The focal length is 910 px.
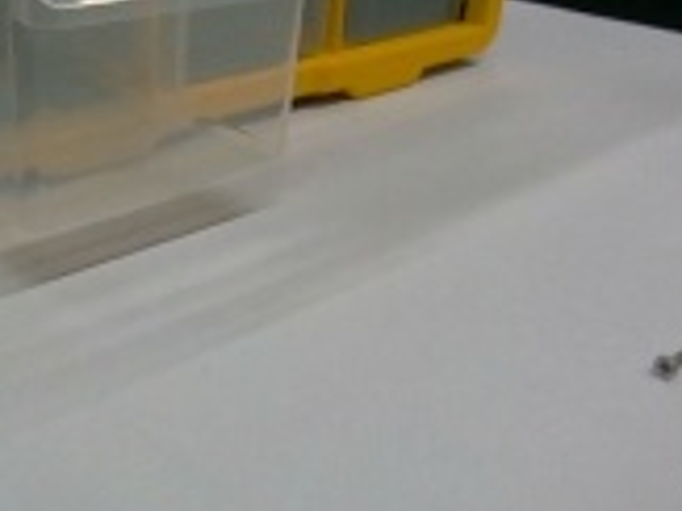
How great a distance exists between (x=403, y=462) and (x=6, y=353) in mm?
118

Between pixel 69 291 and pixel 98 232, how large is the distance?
44 mm

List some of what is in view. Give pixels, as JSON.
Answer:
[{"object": "clear drawer", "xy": [106, 60]}]

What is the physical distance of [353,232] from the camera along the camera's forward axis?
35.5 cm

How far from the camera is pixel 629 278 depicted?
1.135ft

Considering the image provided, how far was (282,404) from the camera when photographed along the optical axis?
0.833ft

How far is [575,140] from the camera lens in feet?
1.539

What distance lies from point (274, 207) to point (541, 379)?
134 millimetres

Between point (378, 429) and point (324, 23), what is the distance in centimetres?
28.0

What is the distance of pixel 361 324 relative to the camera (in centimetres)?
29.6

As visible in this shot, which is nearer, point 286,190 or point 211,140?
point 211,140

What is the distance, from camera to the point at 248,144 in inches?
13.11

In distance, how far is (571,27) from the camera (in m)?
0.677

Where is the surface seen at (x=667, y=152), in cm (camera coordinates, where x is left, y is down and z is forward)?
(-15.2, -4.9, 46.4)

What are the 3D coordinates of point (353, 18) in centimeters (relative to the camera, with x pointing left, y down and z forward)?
(-0.5, -12.6, 49.1)

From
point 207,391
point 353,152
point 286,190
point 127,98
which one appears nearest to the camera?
point 207,391

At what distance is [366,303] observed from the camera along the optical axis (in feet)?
1.014

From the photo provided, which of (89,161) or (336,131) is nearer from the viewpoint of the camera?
(89,161)
